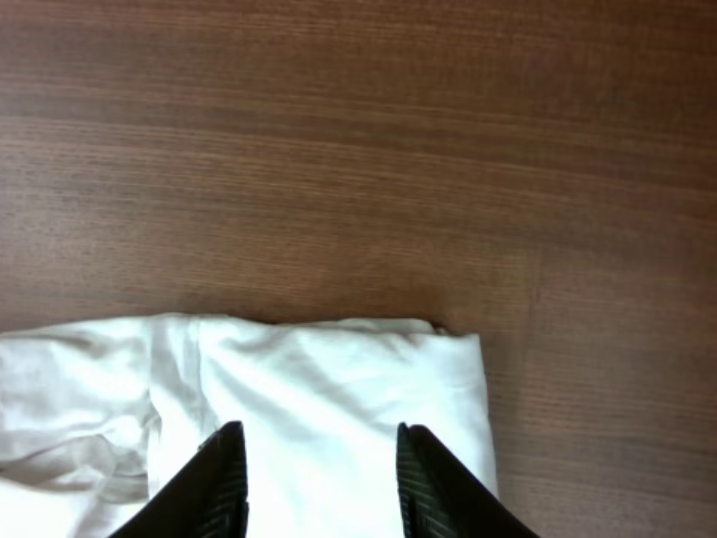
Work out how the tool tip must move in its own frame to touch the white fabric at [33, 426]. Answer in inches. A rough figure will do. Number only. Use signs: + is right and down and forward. -7, 5, 6
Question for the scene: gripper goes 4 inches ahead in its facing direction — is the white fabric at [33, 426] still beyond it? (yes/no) yes
